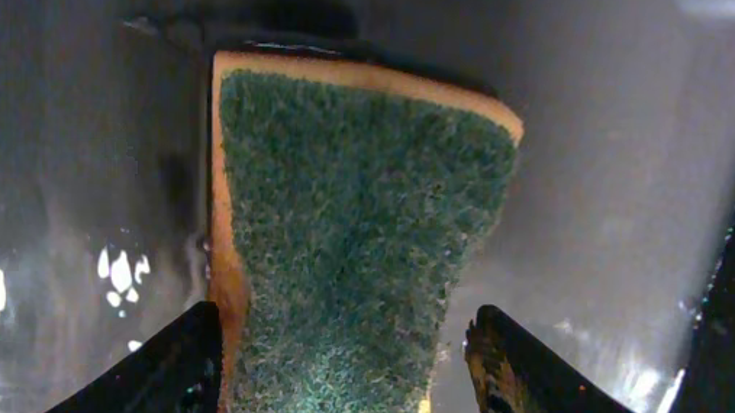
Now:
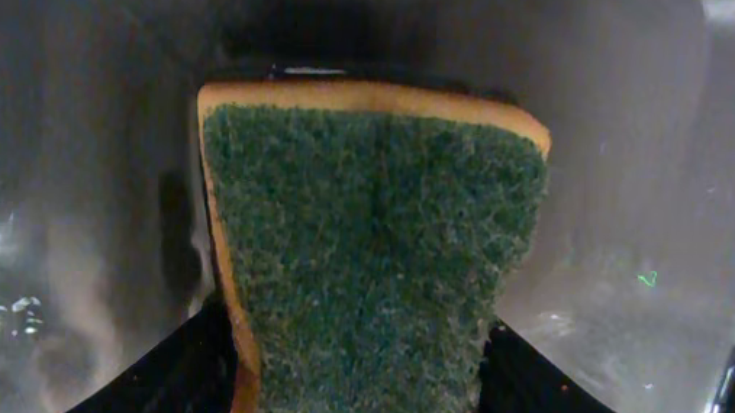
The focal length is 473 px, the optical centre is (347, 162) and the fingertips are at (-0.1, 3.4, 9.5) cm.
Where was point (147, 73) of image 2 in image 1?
[139, 62]
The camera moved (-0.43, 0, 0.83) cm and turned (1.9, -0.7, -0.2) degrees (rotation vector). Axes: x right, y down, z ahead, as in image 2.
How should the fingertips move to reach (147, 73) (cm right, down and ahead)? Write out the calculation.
In image 1: (139, 62)
Lens distortion: small
With the camera's turn undone = (139, 62) rotated by (-1.9, 0.7, 0.2) degrees = (147, 78)
Shift in y = 78 − 73 = 5 px, too small to triangulate
Depth ≈ 8.7 cm
Right of the camera = (x − centre x) × depth ÷ focal length = (147 − 347) × 8.7 ÷ 473 = -3.7 cm
Down from the camera = (y − centre y) × depth ÷ focal length = (73 − 162) × 8.7 ÷ 473 = -1.6 cm
From the fingertips = (right, down, depth) − fingertips = (-3.7, -1.6, 8.7) − (-0.1, 3.4, 9.5) = (-3.6, -5.0, -0.8) cm
Between the fingers? no
